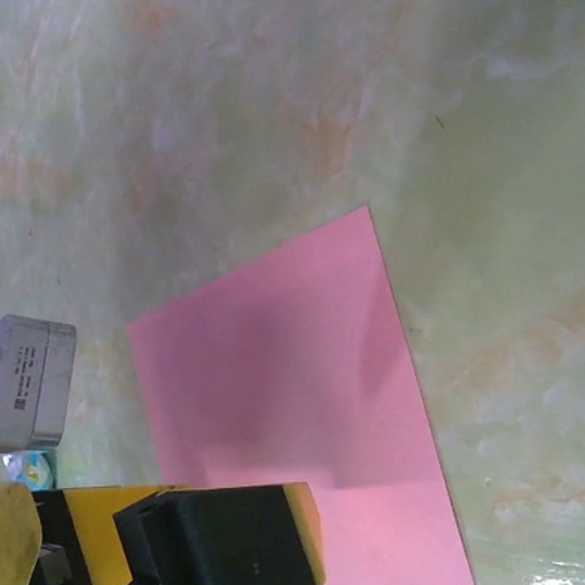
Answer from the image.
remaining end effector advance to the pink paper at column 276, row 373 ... 134 mm
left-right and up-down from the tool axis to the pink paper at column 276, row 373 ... left: 17 mm, down: 68 mm
